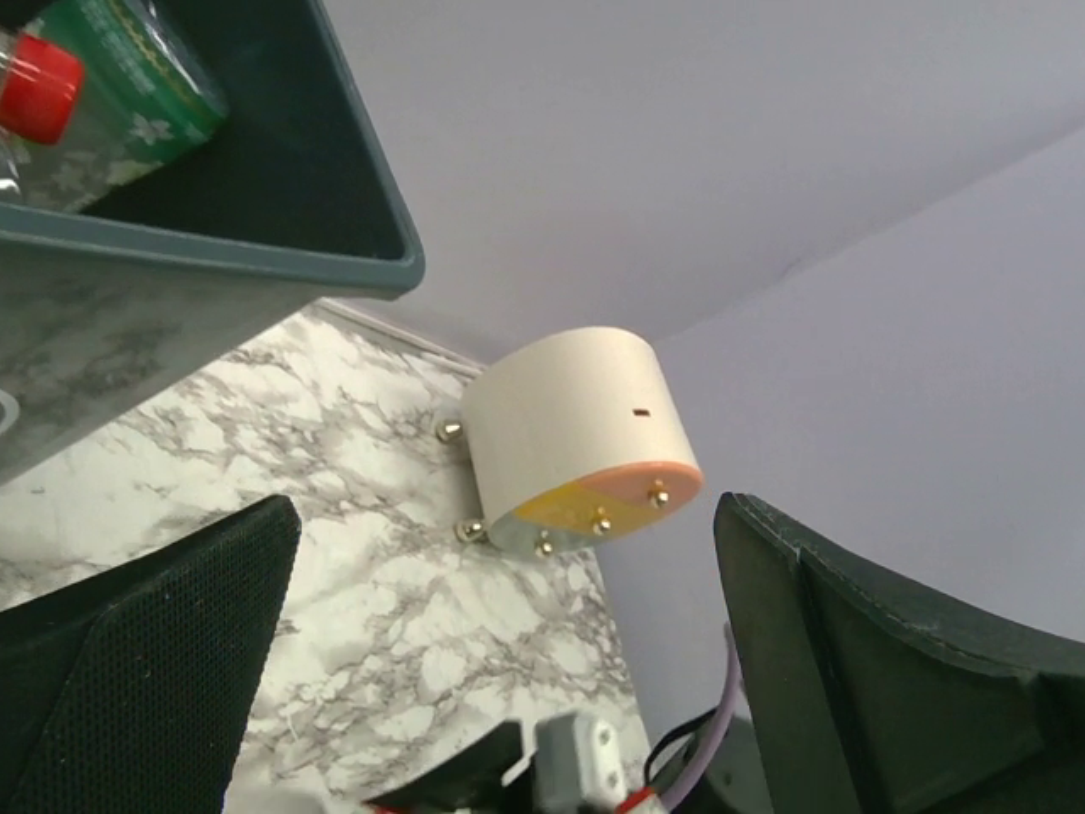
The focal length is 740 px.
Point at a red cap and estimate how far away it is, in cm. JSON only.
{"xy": [36, 100], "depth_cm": 23.7}
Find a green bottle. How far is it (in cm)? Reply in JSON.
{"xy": [150, 109], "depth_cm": 27.4}
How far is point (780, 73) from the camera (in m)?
0.665
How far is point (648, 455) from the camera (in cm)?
72.8
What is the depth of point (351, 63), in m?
0.553
